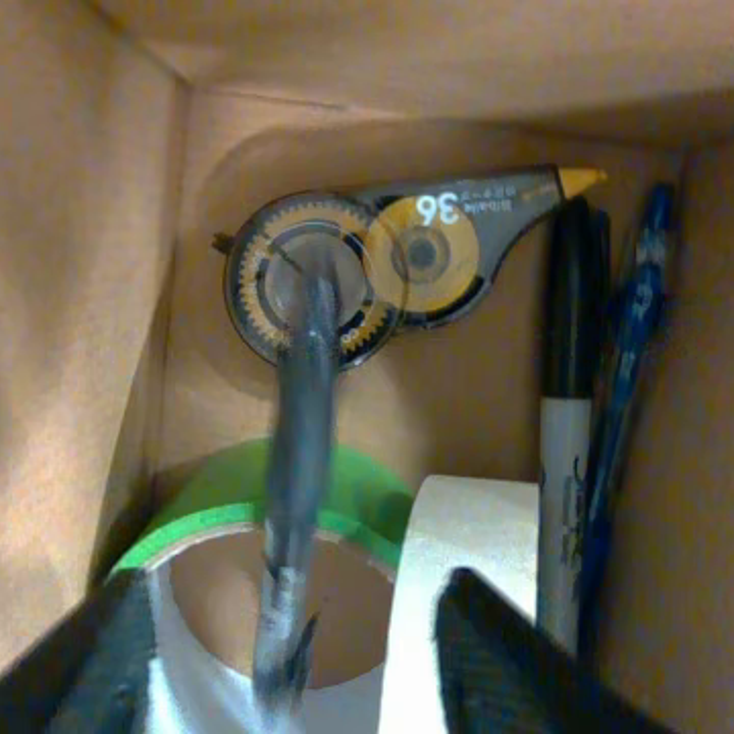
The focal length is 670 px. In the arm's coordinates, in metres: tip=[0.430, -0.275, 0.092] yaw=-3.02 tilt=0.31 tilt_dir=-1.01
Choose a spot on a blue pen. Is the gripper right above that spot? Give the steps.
Blue pen: at (639, 306)
Going straight down, the gripper lands at: (350, 427)
Error right in the image ≈ 0.073 m
Error up in the image ≈ 0.037 m
Image right, in the arm's axes = (cos(yaw), sin(yaw)) = (cos(-3.02), sin(-3.02)) = (-0.993, -0.121)
Image up, in the arm's axes = (-sin(yaw), cos(yaw)) = (0.121, -0.993)
Move = error right × image right + error up × image up = 0.073 × (-0.993, -0.121) + 0.037 × (0.121, -0.993) = (-0.068, -0.046) m
New position = tip + move = (0.430, -0.275) + (-0.068, -0.046) = (0.362, -0.321) m
Distance to move = √((-0.068)² + (-0.046)²) = 0.082 m
Lined up (within 0.02 m)? 0.082 ≥ 0.02, so no
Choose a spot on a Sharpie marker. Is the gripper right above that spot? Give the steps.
Sharpie marker: at (575, 294)
Going straight down, the gripper lands at: (350, 427)
Error right in the image ≈ 0.058 m
Error up in the image ≈ 0.039 m
Image right, in the arm's axes = (cos(yaw), sin(yaw)) = (cos(-3.02), sin(-3.02)) = (-0.993, -0.121)
Image up, in the arm's axes = (-sin(yaw), cos(yaw)) = (0.121, -0.993)
Move = error right × image right + error up × image up = 0.058 × (-0.993, -0.121) + 0.039 × (0.121, -0.993) = (-0.053, -0.046) m
New position = tip + move = (0.430, -0.275) + (-0.053, -0.046) = (0.377, -0.321) m
Distance to move = √((-0.053)² + (-0.046)²) = 0.070 m
Lined up (within 0.02 m)? 0.070 ≥ 0.02, so no
